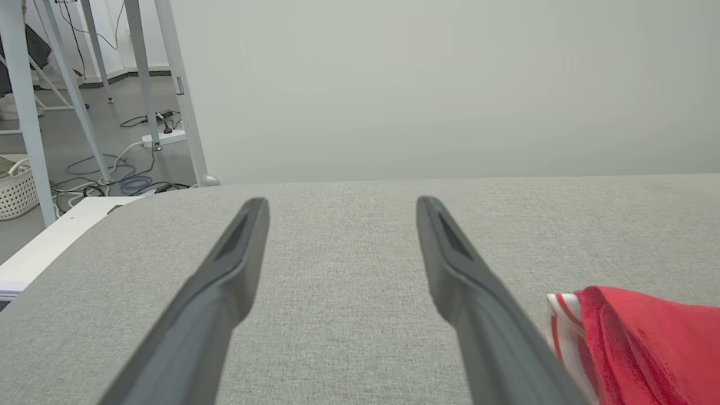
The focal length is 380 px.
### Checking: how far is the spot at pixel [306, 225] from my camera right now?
Roughly 40.4 centimetres from the viewpoint.

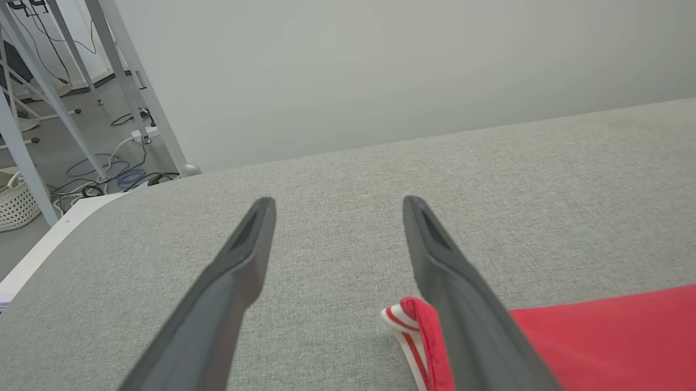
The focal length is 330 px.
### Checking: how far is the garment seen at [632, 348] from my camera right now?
Roughly 18.5 centimetres from the viewpoint.

